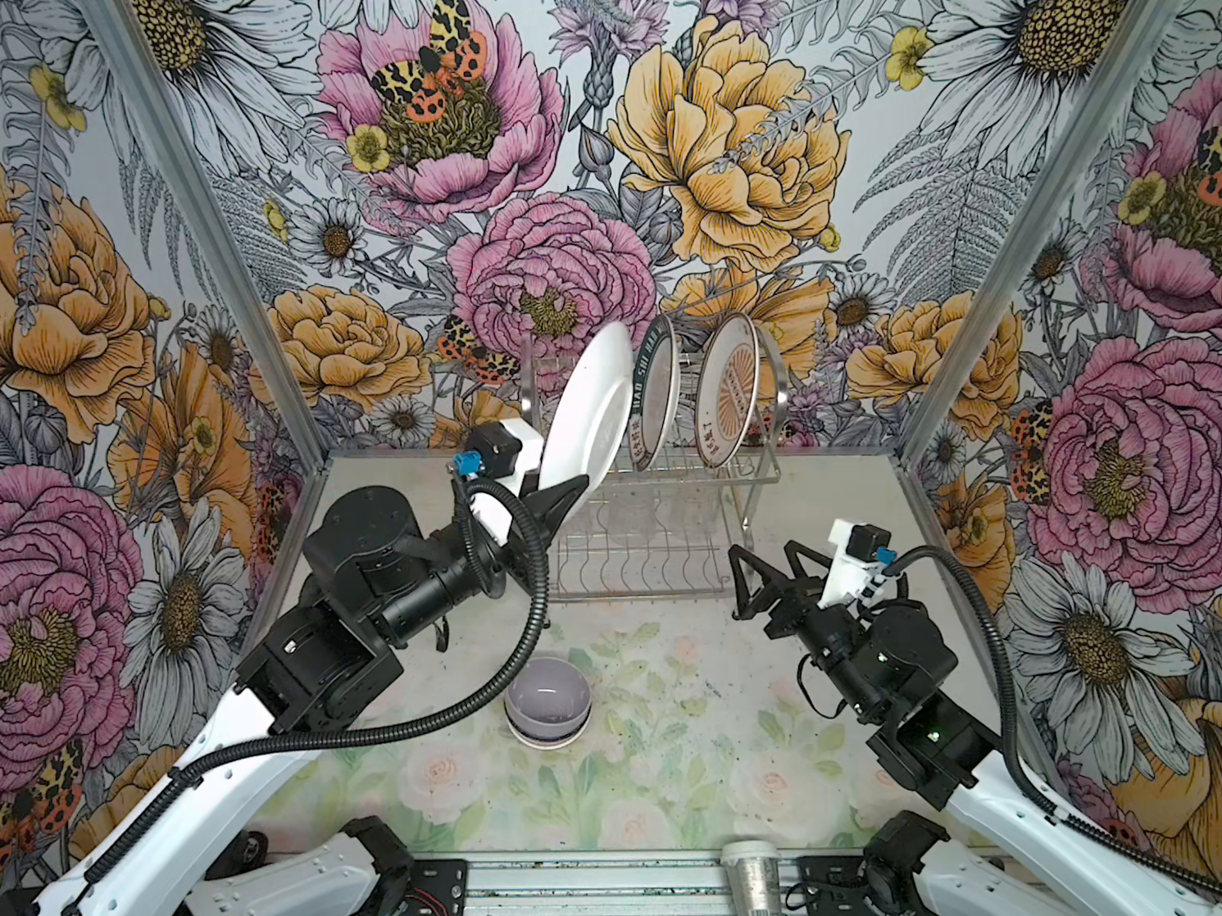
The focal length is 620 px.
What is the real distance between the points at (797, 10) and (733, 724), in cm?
92.7
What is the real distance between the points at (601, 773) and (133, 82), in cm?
106.2
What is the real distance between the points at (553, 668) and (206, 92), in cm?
88.6
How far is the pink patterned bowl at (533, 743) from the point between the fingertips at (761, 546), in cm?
38.6
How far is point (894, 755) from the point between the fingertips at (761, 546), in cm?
24.9
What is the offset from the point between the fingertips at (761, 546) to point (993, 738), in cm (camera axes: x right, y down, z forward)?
15.3, 15.6, -17.4
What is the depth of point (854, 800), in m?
0.828
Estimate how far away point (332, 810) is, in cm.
82.0
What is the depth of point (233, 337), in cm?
101.1
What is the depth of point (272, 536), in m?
1.126
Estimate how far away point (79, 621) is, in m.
0.692
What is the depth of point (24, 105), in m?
0.632
